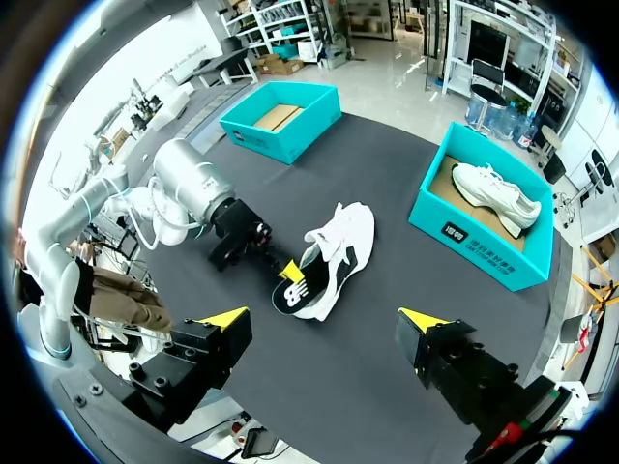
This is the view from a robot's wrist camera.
Operator: camera to the surface at (307,89) distance pls
Robot: From the lens, the surface at (307,89) is about 63.0 cm away.
Operator: checking depth order, the surface at (459,211) or the surface at (356,72) nearer the camera?
Robot: For the surface at (459,211) versus the surface at (356,72), closer to the camera is the surface at (459,211).
Operator: the camera and the surface at (289,348) more than 20 cm apart? True or false?
Robot: True.
Operator: The surface at (458,145) — depth?
Robot: The surface at (458,145) is at a depth of 46.1 cm.
Operator: From the camera, how far is the surface at (234,214)?
Robot: The surface at (234,214) appears at a camera distance of 30.1 cm.
